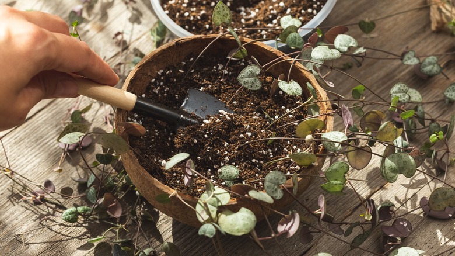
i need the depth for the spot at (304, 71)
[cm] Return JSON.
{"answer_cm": 42.8}
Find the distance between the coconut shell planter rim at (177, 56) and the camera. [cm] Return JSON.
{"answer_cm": 44.6}
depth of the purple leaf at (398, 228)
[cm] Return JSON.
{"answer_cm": 42.6}
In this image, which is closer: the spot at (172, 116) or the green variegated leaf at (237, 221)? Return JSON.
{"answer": "green variegated leaf at (237, 221)"}
